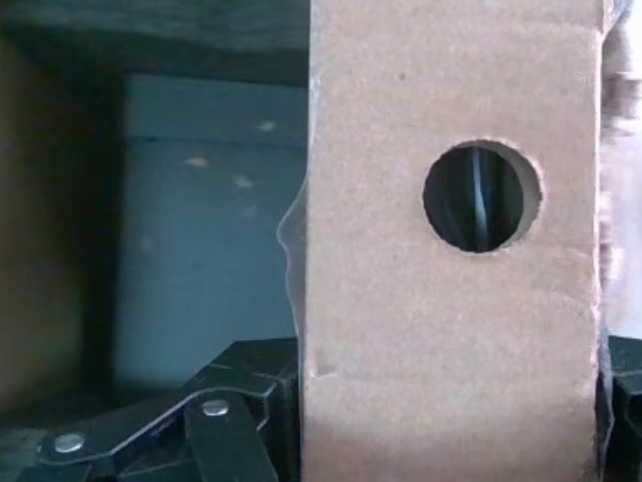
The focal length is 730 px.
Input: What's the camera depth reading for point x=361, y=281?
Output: 0.122 metres.
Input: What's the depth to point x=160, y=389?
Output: 0.501 metres.
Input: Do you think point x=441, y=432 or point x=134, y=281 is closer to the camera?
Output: Point x=441, y=432.
